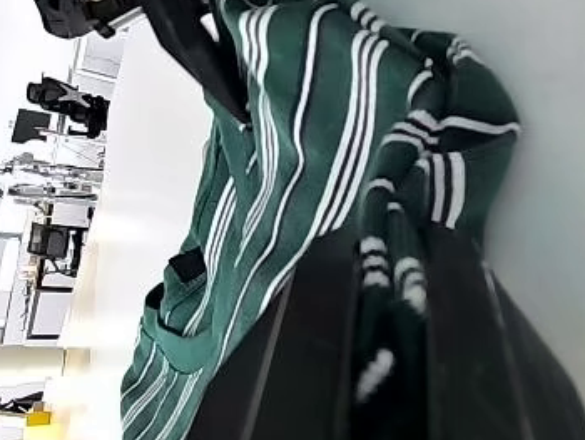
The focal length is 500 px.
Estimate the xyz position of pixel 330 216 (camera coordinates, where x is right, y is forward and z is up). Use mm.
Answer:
(11, 149, 1)

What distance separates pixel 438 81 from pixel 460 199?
0.032 metres

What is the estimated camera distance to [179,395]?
11.36 inches

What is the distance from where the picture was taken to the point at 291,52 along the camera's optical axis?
0.154 metres

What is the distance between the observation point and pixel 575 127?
9.8 centimetres

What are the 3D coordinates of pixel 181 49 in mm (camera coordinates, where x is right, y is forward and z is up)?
(-44, 212, 70)

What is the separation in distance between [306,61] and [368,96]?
1.12 inches

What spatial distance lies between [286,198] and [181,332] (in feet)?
0.454

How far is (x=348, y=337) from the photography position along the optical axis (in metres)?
0.065

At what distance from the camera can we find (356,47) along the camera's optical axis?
13.5 centimetres

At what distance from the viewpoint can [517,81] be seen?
0.112 metres

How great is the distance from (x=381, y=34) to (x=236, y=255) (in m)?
0.120

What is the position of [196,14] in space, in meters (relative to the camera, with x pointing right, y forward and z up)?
(-0.039, 0.213, 0.085)

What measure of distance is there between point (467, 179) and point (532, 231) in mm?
19

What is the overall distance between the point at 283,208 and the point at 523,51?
0.092m

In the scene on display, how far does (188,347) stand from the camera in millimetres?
269

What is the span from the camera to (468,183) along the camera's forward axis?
106mm

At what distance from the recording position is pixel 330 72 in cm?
14.4
